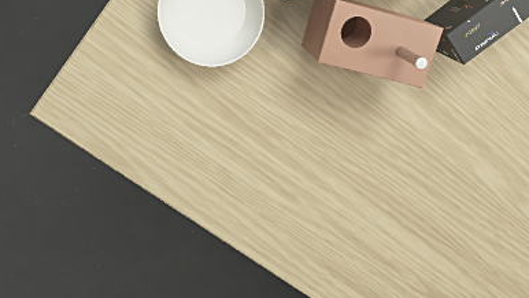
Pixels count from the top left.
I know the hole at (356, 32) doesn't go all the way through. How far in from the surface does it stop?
about 45 millimetres

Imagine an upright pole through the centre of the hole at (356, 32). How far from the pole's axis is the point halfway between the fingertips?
about 111 millimetres

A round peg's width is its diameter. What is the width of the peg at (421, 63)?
about 8 millimetres

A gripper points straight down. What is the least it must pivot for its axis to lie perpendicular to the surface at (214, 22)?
about 0°

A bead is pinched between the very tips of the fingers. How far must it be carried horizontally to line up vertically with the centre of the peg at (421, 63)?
about 147 millimetres

